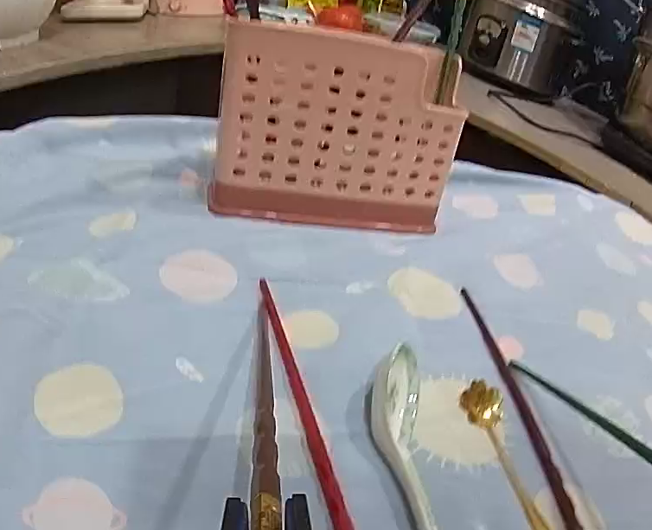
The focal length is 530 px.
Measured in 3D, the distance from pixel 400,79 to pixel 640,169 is 67.5 cm.
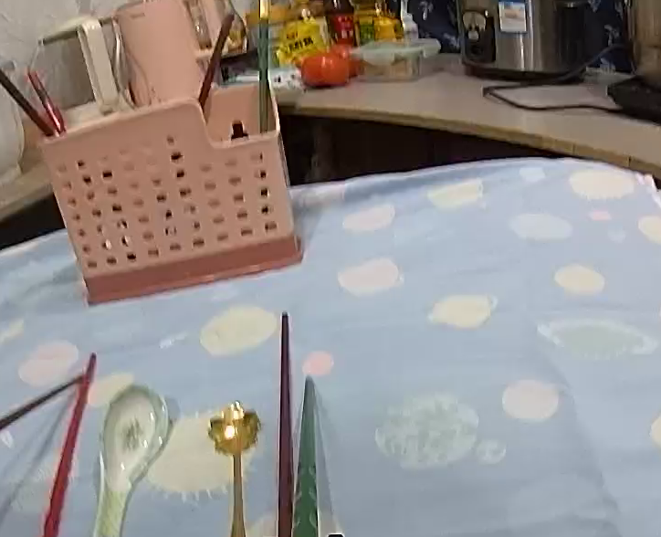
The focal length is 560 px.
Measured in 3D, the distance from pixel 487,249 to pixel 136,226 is 26.8 cm.
